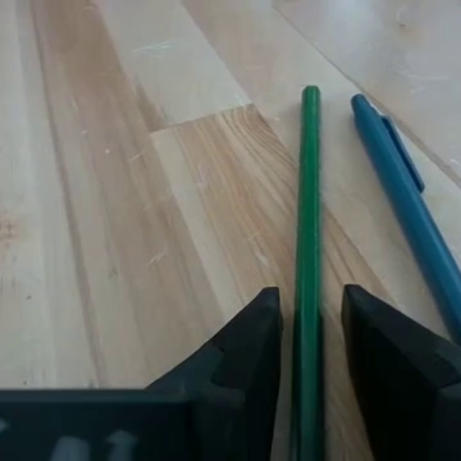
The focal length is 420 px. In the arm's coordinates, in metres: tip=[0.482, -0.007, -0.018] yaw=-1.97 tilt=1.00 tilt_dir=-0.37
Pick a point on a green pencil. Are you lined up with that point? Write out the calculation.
Green pencil: at (307, 219)
Going straight down, the gripper lands at: (308, 307)
Error right in the picture ≈ 0.000 m
Error up in the picture ≈ 0.013 m
Picture right, in the arm's axes = (cos(yaw), sin(yaw)) = (cos(-1.97), sin(-1.97)) = (-0.389, -0.921)
Picture up, in the arm's axes = (-sin(yaw), cos(yaw)) = (0.921, -0.389)
Move = error right × picture right + error up × picture up = 0.000 × (-0.389, -0.921) + 0.013 × (0.921, -0.389) = (0.012, -0.005) m
Target = tip + move = (0.482, -0.007) + (0.012, -0.005) = (0.494, -0.012) m
Length of the move = √(0.012² + (-0.005)²) = 0.013 m
Lined up (within 0.02 m)? 0.013 < 0.02, so yes
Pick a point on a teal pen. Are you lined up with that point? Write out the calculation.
Teal pen: at (418, 219)
Going straight down, the gripper lands at: (308, 307)
Error right in the picture ≈ 0.026 m
Error up in the picture ≈ 0.011 m
Picture right, in the arm's axes = (cos(yaw), sin(yaw)) = (cos(-1.97), sin(-1.97)) = (-0.389, -0.921)
Picture up, in the arm's axes = (-sin(yaw), cos(yaw)) = (0.921, -0.389)
Move = error right × picture right + error up × picture up = 0.026 × (-0.389, -0.921) + 0.011 × (0.921, -0.389) = (0.000, -0.028) m
Target = tip + move = (0.482, -0.007) + (0.000, -0.028) = (0.482, -0.035) m
Length of the move = √(0.000² + (-0.028)²) = 0.028 m
Lined up (within 0.02 m)? 0.028 ≥ 0.02, so no
